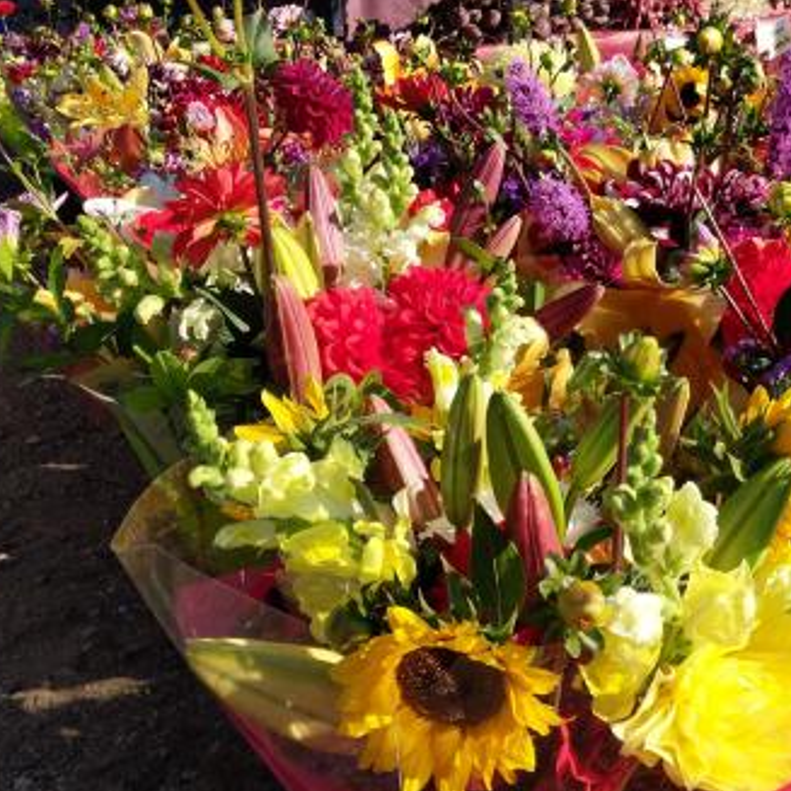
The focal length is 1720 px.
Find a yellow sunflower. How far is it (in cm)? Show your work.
Location: (443, 705)
Opposite edges: (335, 680), (552, 726)
Apparent span = √((552 - 335)² + (726 - 680)²) = 222 px
Real span ≈ 11.7 cm
Depth = focal length × real span / apparent span = 1720 × 11.7 / 222 = 90.6 cm
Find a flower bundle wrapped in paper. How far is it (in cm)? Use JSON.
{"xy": [530, 601], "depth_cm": 92.1}
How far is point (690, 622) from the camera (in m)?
0.894
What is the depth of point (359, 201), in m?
1.117
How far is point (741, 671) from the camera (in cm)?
90.3
